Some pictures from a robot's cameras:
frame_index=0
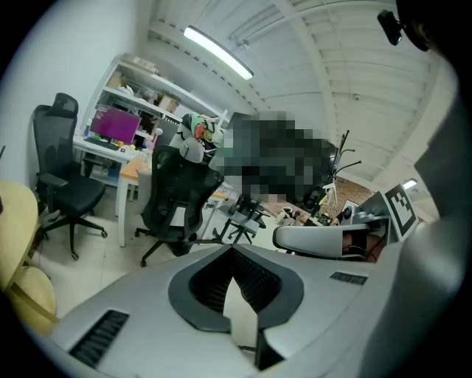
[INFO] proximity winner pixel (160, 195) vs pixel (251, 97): Pixel (160, 195)
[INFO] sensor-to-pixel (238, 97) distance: 2.5m
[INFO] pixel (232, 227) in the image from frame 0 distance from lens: 2.0m
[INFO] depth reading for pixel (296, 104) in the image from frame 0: 1.9m
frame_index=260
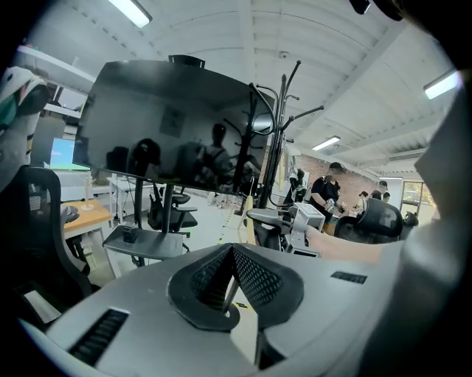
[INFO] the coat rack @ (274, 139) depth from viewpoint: 0.5m
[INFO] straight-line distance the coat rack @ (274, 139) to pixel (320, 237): 0.4m
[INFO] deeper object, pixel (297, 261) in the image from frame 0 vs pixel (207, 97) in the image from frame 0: Pixel (207, 97) in the image from frame 0
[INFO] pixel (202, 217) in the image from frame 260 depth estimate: 2.5m
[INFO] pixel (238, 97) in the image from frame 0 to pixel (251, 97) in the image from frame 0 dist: 0.4m
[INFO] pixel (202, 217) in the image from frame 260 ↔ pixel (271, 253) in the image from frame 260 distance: 2.6m
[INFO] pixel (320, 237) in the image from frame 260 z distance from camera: 0.2m
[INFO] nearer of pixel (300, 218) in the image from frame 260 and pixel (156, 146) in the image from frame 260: Pixel (300, 218) in the image from frame 260
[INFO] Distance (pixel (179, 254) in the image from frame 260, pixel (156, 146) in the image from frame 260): 0.6m
